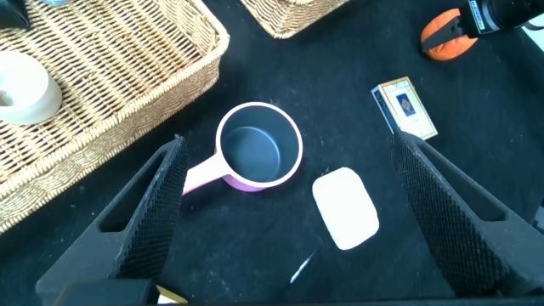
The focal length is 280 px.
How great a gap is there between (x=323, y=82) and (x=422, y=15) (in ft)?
0.875

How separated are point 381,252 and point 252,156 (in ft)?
0.629

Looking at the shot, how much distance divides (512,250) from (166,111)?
27.9cm

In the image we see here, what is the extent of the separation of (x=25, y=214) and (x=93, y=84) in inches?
5.39

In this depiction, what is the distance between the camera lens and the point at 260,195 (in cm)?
30.7

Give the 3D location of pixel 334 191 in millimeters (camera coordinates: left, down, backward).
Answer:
(-78, 46, -315)

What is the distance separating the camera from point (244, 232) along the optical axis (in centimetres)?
29.1

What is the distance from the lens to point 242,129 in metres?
0.317

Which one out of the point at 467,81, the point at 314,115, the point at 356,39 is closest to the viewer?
the point at 314,115

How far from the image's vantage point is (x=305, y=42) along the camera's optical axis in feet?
1.269

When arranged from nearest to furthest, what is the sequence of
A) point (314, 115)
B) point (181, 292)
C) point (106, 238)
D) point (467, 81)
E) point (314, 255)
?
1. point (106, 238)
2. point (181, 292)
3. point (314, 255)
4. point (314, 115)
5. point (467, 81)

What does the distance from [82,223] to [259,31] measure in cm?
30.3

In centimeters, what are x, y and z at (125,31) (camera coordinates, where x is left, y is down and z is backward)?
(16.1, -13.7, -31.1)

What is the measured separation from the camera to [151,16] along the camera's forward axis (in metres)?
0.325

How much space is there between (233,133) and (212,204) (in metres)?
0.082

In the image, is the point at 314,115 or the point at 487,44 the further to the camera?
the point at 487,44

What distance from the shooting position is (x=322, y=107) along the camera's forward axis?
36.4cm

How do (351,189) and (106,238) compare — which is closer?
(106,238)

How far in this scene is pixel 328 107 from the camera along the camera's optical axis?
0.367m

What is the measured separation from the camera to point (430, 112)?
42.2cm

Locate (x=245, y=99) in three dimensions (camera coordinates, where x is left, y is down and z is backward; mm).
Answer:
(26, -63, -334)

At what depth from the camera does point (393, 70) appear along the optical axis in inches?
16.69

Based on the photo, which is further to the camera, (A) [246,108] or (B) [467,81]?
(B) [467,81]
